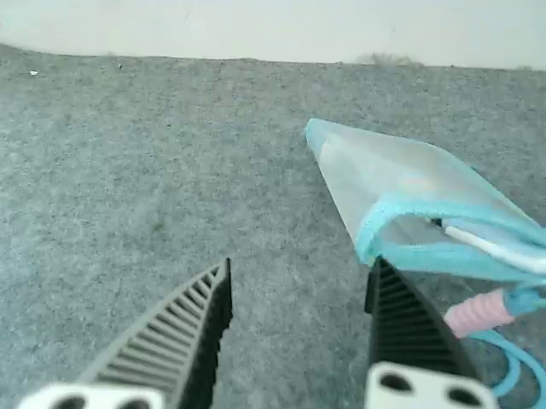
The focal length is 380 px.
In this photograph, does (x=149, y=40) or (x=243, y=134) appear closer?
(x=243, y=134)

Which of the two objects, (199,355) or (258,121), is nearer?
(199,355)

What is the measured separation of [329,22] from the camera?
0.369 metres

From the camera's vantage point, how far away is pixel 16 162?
0.319m

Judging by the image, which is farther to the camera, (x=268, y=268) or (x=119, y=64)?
(x=119, y=64)

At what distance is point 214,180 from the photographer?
0.302m

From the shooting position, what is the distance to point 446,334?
90mm

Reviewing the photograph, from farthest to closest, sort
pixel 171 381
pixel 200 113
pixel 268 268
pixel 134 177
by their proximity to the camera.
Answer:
pixel 200 113 > pixel 134 177 > pixel 268 268 > pixel 171 381

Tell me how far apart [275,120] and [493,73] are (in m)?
0.222

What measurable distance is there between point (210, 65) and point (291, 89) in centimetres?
9.5

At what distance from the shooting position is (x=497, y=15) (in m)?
0.349

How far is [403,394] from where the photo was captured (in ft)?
0.240

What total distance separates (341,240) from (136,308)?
0.454ft

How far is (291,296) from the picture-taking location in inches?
9.34

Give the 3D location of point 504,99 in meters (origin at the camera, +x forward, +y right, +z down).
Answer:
(0.354, 0.214, -0.097)

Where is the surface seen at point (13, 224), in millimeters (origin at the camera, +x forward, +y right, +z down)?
(277, -186, 14)

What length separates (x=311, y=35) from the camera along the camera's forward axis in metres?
0.380

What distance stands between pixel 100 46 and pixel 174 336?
0.409 metres

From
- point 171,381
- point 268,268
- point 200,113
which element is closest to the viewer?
point 171,381

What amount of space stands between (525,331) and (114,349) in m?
0.235

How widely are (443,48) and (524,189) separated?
0.548ft

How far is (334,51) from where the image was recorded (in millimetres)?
389

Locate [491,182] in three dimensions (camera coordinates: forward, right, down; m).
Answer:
(0.292, 0.167, -0.016)
